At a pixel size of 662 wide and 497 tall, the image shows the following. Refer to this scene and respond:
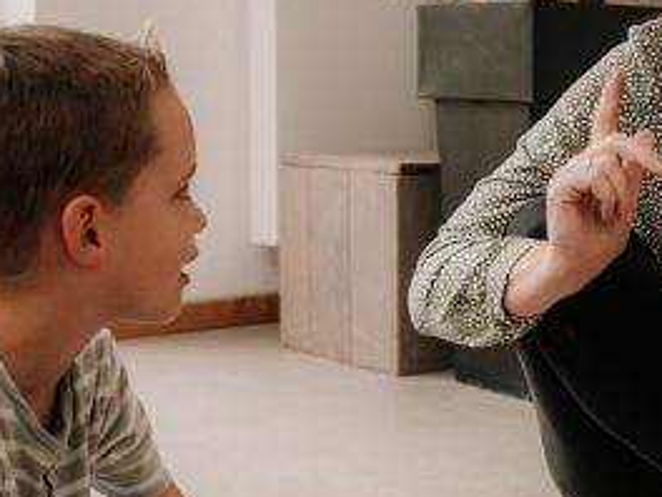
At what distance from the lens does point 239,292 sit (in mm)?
3322

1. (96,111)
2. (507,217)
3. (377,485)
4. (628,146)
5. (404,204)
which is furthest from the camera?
(404,204)

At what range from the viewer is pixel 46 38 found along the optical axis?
3.47ft

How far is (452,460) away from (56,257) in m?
1.22

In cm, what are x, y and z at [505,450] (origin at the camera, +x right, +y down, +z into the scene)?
(26, 30, 221)

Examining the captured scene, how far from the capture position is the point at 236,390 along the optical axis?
8.68 feet

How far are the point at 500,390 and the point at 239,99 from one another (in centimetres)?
95

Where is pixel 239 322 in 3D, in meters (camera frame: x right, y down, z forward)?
(-0.19, 0.16, 3.32)

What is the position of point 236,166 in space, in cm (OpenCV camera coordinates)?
(-19, -17, 327)

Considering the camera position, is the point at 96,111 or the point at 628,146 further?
the point at 628,146

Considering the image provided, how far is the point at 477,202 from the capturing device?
5.11ft

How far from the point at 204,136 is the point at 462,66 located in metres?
0.72

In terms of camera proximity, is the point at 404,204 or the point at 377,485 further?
the point at 404,204

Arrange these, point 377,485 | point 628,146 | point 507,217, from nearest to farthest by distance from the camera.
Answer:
point 628,146 → point 507,217 → point 377,485

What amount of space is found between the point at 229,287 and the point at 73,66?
227cm

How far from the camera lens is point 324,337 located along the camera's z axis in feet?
9.78

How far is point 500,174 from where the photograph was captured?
1.57 metres

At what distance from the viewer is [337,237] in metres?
2.96

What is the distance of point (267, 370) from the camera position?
2841mm

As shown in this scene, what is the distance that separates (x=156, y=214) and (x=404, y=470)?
3.67 feet

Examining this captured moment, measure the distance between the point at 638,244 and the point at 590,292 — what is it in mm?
154

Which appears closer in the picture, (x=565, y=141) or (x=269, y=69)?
(x=565, y=141)

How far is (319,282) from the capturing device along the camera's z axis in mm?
2995
